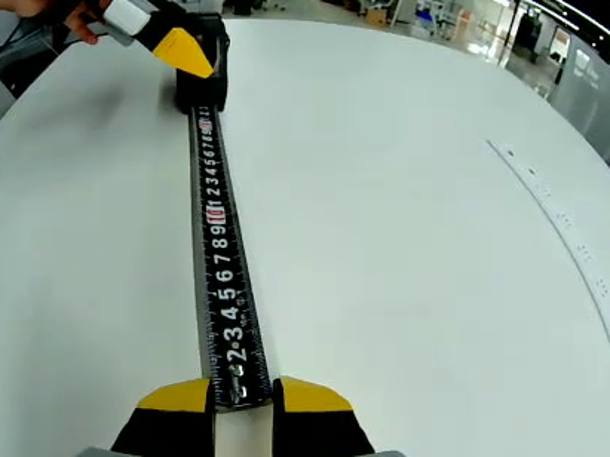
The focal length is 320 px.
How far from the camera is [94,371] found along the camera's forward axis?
11.0 cm

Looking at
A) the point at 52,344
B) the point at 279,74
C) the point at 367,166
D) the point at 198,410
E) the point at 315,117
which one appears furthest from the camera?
the point at 279,74

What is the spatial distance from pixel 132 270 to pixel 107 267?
0.016 meters

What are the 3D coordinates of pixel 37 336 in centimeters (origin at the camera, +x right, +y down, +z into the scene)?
(-13.2, 5.7, 11.0)

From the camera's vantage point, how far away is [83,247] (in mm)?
150

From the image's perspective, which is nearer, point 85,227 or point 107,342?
point 107,342

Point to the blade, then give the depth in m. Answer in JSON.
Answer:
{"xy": [217, 247], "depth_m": 0.156}

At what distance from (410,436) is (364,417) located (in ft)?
0.090

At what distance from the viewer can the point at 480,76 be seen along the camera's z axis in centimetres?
54.4

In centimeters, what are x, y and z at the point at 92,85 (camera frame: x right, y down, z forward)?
(-24.7, -17.6, 28.5)

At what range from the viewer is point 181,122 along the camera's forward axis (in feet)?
0.796

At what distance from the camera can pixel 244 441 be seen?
108 mm

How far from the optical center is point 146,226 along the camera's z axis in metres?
0.168

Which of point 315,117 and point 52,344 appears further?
point 315,117

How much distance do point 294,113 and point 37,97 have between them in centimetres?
32.8

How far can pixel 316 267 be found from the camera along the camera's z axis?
17.2 cm

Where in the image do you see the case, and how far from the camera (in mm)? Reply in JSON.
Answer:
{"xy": [202, 82], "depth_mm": 232}

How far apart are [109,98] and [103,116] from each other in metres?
0.041

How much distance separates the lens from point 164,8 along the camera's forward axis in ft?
0.719
